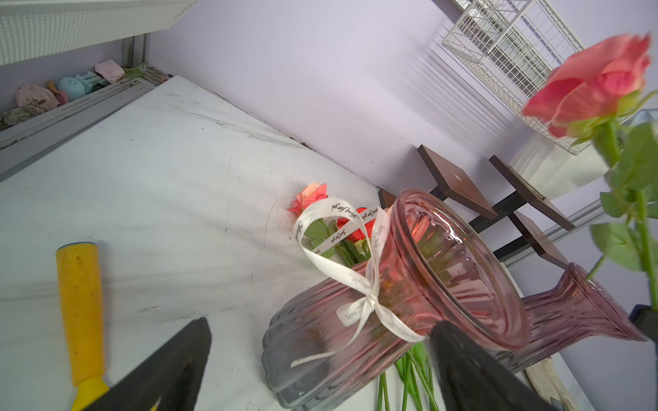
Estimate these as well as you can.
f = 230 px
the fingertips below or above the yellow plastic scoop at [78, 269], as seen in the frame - Below
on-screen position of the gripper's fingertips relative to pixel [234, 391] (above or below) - Above
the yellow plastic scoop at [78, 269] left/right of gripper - Left
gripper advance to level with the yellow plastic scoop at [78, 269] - 0.082 metres
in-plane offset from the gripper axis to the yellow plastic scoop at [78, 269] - 0.199 metres left, then 0.042 metres down
